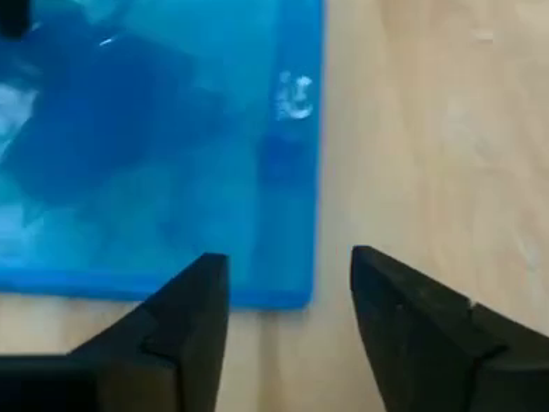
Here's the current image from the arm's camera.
Getting the TCP in line with the blue case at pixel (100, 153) takes 6.3 cm left and 1.0 cm up.
Measured along the approach axis, the fingertips are short of the blue case by 5.9 cm.
